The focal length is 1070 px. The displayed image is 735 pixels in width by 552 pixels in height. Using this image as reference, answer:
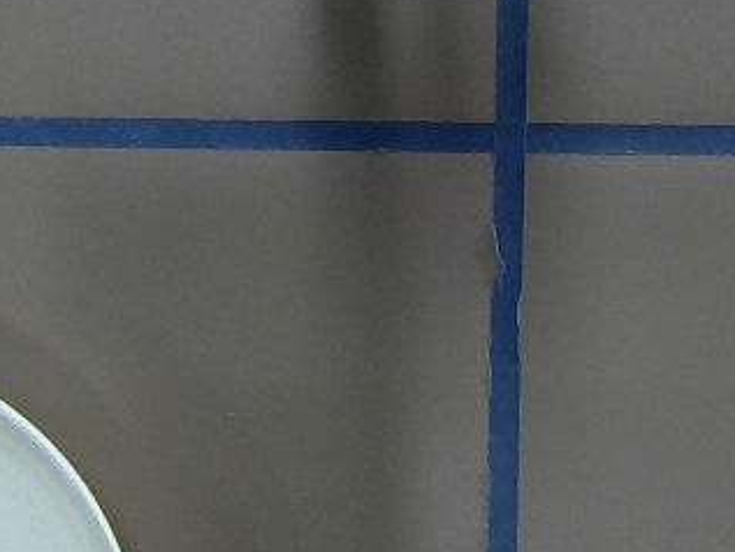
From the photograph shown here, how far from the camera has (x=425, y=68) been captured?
1.128ft

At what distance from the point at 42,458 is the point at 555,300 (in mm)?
170

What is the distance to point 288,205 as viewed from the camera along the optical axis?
0.353 meters

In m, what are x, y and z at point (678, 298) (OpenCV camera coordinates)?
(0.099, 0.007, 0.338)

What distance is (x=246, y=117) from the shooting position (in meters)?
0.353

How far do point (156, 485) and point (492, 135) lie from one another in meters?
0.160

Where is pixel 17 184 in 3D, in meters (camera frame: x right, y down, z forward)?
(-0.116, -0.031, 0.364)

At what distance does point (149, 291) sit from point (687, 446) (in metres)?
0.181

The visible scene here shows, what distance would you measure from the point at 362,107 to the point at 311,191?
0.032 m

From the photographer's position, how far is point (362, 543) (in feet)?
1.170

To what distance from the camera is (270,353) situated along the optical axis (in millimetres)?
357

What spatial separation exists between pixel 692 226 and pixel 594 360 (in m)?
0.053

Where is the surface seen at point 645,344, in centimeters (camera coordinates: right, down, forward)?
(8.9, 2.2, 34.0)

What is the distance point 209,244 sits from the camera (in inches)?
14.06

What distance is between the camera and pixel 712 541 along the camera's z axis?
1.121 ft

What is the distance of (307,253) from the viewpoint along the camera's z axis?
353mm

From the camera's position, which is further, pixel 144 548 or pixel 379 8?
pixel 144 548

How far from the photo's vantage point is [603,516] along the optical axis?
0.346m

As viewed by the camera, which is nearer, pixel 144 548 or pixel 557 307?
pixel 557 307
